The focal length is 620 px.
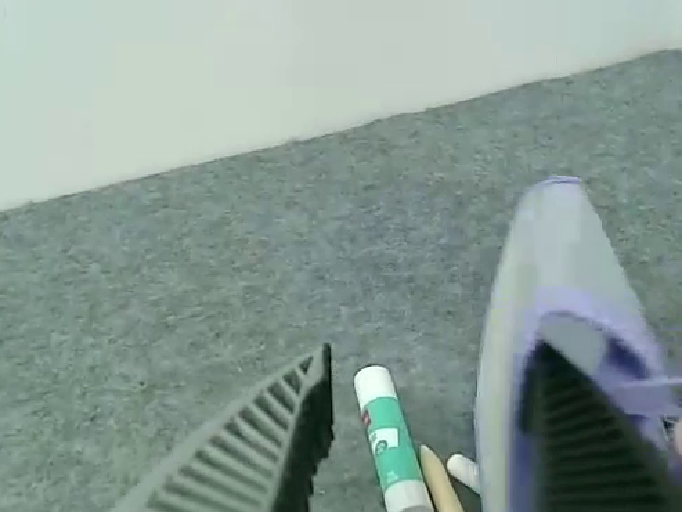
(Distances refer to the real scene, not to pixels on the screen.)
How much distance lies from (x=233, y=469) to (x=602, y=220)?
0.409 meters

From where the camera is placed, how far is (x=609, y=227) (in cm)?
43.6

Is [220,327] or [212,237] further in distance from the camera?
[212,237]

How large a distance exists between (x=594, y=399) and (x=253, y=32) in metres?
0.427

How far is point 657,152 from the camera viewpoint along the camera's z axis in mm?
517

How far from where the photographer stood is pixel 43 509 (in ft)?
0.918

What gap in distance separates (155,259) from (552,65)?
0.443 m

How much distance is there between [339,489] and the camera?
28.3 centimetres

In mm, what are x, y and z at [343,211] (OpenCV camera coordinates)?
(2, -33, 455)

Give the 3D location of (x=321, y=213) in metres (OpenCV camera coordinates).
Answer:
(-0.014, -0.030, 0.452)

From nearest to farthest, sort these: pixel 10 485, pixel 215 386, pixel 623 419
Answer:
pixel 623 419 → pixel 10 485 → pixel 215 386

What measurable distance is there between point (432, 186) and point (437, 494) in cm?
26.4

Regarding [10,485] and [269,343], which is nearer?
[10,485]

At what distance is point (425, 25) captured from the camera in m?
0.535

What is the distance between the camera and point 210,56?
0.468 m

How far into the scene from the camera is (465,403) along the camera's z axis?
1.045 ft

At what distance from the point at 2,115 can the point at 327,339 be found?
0.869 ft

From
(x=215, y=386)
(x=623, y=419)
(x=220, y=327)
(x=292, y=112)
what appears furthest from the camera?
(x=292, y=112)

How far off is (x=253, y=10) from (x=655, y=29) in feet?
1.503

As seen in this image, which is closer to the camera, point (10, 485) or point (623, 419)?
point (623, 419)

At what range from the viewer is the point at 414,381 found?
1.084 feet

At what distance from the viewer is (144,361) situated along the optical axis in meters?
0.345

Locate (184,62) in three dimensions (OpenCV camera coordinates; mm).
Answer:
(-112, -139, 462)
